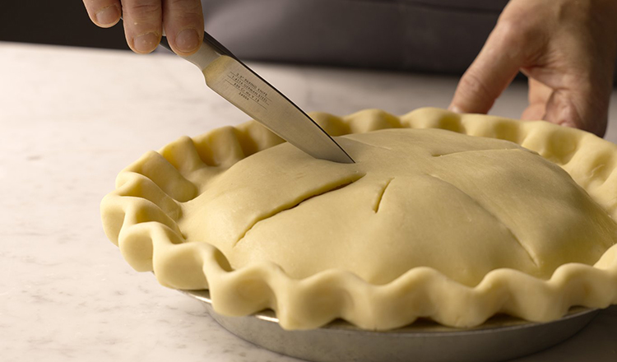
Out of the paring knife and pixel 217,294, which one is the farther away? The paring knife
Let me know the depth of pixel 587,141. 57.9 cm
Say the depth of pixel 2,156. 70.2 cm
Find the distance between pixel 165,10 and the camera. 47.6 cm
